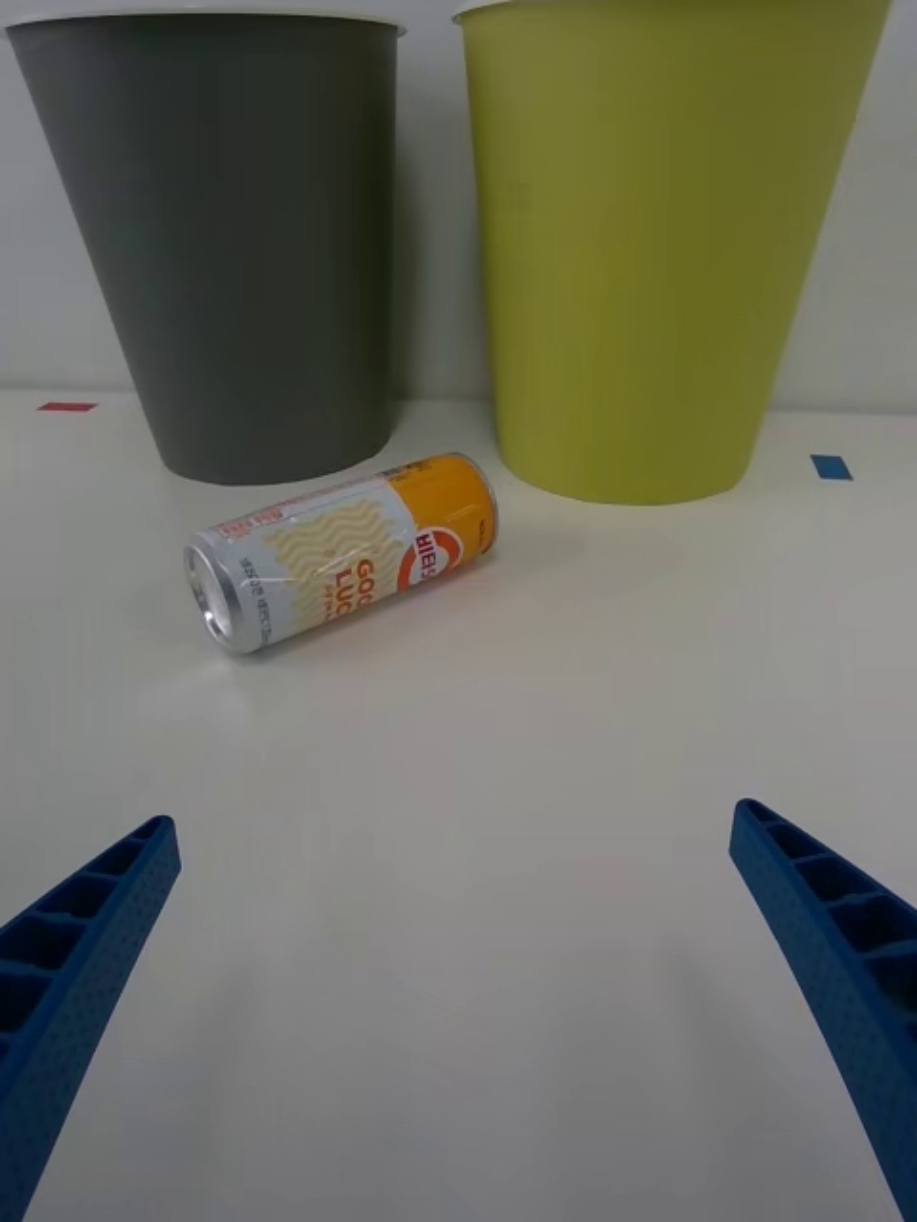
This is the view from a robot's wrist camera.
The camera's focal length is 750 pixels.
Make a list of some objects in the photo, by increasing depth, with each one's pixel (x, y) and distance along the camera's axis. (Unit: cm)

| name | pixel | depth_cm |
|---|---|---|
| orange and white can | [270, 575] | 29.0 |
| yellow-green bin | [656, 178] | 32.5 |
| dark gray bin | [228, 180] | 35.9 |

